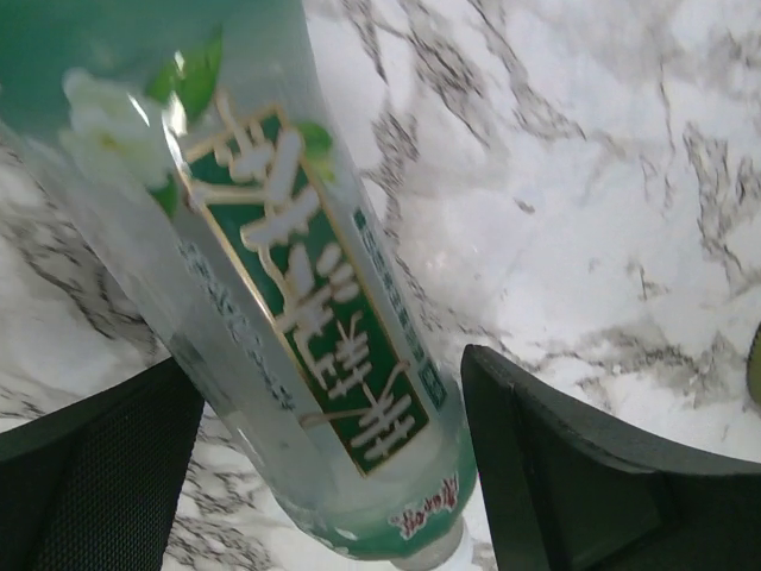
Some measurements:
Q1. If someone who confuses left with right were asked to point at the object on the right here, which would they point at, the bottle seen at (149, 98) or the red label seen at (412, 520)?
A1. the bottle

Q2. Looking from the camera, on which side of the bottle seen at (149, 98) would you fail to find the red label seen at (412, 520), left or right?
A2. left

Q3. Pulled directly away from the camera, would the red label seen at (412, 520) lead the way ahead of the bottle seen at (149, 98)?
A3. yes

